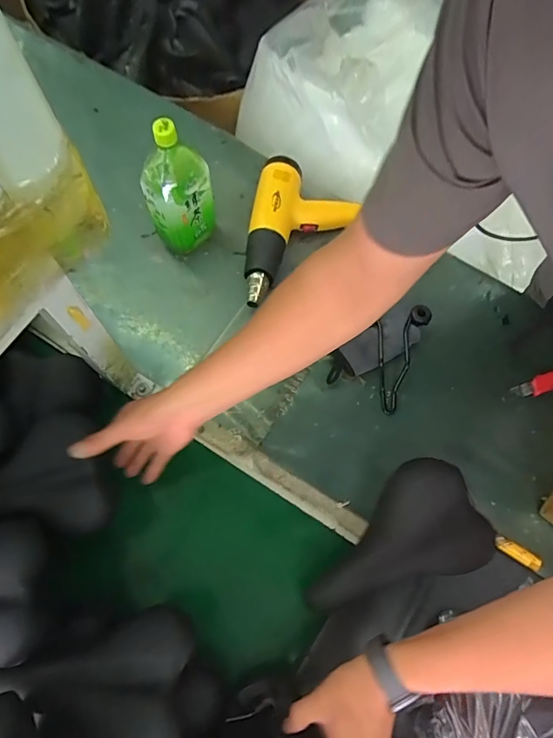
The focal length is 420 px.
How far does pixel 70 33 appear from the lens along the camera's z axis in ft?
4.07

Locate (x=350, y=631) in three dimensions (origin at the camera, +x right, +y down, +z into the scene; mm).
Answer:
(104, 372, 535)

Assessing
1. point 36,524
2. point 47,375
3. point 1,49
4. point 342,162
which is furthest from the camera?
point 342,162

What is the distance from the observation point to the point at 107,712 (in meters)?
0.38

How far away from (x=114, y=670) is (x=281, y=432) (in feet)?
1.27

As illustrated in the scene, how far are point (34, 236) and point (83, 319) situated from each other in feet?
0.47

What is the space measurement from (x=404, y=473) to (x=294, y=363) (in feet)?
0.66

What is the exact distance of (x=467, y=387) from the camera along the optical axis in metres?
0.71

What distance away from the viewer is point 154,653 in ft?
1.35

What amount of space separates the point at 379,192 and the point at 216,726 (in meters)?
0.60

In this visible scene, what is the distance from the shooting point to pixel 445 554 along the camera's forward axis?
0.52 m

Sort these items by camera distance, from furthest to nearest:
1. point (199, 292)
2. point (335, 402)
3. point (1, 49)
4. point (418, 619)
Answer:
point (199, 292) → point (335, 402) → point (418, 619) → point (1, 49)

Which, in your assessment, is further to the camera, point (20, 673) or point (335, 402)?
point (335, 402)

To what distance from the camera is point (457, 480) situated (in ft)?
1.74

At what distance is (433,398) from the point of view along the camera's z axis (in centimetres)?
69.2

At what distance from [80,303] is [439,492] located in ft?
1.61

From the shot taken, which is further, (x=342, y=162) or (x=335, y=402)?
(x=342, y=162)

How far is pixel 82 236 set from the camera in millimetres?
450

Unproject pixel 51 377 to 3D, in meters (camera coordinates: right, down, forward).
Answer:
(-0.332, 0.020, 0.615)

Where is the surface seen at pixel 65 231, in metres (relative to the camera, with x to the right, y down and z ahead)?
(-0.201, -0.124, 0.419)

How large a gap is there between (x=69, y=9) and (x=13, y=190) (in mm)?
1199

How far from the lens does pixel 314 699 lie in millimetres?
397
